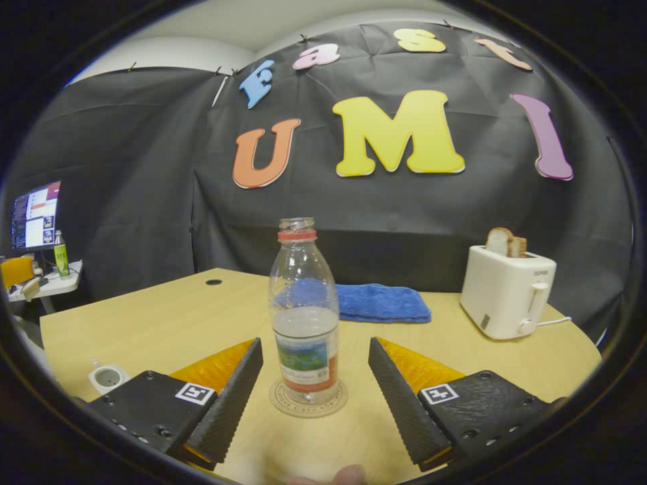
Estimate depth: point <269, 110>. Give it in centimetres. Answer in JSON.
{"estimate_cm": 78.4}

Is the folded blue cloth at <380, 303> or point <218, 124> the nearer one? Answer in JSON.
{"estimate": "folded blue cloth at <380, 303>"}

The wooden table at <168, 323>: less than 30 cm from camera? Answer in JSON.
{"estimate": false}

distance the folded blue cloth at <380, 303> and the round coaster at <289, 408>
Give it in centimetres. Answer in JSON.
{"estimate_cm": 32.8}

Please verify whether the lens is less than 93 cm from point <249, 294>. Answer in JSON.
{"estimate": true}

